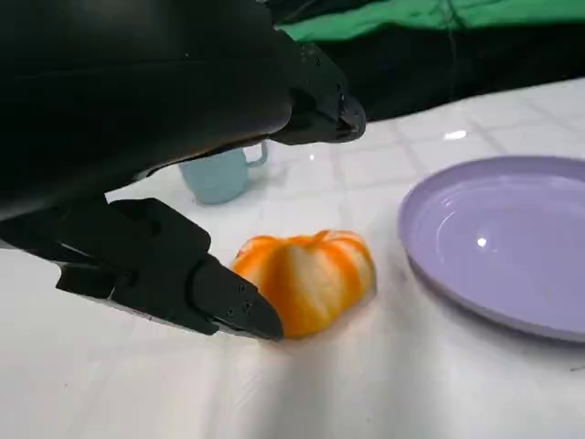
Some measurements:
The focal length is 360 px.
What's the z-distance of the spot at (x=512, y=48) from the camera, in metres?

That's 0.655 m.

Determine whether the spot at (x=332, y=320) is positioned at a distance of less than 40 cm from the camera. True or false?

true

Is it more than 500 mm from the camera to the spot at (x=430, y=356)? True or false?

false

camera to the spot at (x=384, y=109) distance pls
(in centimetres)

Estimated at 70.1 cm.

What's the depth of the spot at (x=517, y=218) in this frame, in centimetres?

I'd say 28.6 cm.

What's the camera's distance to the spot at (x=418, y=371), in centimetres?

The camera is 20.2 cm from the spot at (x=418, y=371).

